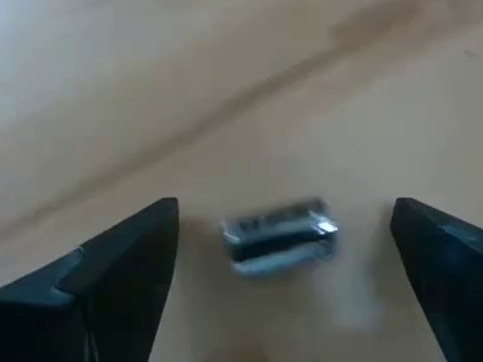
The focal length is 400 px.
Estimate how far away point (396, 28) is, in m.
0.12
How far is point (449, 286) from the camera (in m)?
0.08
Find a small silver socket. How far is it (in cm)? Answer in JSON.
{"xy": [279, 235], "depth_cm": 10.3}
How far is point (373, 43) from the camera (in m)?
0.12
